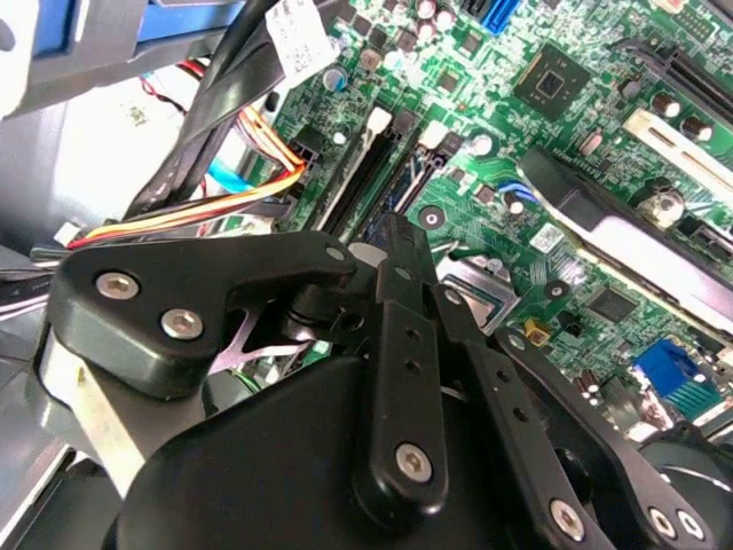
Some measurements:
Prompt: Depth of point (75,339) from the viewer in mm? Roughly is fine.
Response: 71 millimeters

Prompt: Farther one, point (554,295) or point (403,95)?
Response: point (554,295)

Prompt: whats closer to the camera point (186,244) or point (348,236)
Response: point (186,244)

Prompt: From the camera, how far is point (157,376) in mm? Roughly is fine.
Response: 70 millimeters

